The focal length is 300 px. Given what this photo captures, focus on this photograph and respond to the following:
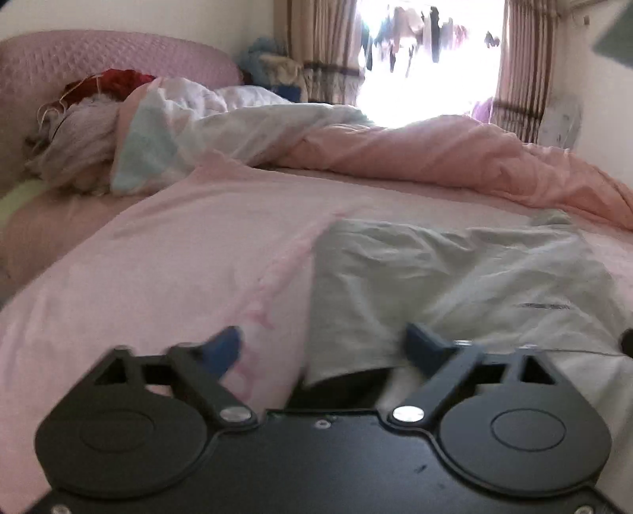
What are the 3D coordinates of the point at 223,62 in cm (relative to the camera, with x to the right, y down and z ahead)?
(-65.5, -129.7, 153.9)

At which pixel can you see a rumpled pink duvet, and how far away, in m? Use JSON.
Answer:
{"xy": [454, 157], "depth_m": 0.628}

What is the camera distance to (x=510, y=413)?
52mm

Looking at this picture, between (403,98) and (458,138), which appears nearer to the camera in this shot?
(458,138)

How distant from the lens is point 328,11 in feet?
5.981

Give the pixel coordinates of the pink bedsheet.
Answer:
(190, 253)

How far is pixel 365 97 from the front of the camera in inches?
94.23

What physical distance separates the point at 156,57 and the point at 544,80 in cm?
310.6

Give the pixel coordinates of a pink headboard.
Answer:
(99, 59)

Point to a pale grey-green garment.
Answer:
[454, 272]

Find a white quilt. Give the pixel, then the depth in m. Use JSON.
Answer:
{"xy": [206, 126], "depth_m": 0.580}

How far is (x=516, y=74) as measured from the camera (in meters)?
1.883

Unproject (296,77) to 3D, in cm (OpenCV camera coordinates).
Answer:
(-22.2, -148.7, 207.5)

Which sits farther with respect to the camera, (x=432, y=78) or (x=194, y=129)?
(x=432, y=78)

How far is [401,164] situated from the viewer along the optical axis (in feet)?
2.084

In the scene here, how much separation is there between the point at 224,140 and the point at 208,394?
2.041 ft

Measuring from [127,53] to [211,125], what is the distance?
0.795m

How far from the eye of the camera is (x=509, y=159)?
63.7cm

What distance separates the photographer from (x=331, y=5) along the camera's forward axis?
1790 millimetres

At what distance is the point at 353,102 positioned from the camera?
2.183m

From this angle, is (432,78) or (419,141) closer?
(419,141)

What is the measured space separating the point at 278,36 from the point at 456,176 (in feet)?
8.371
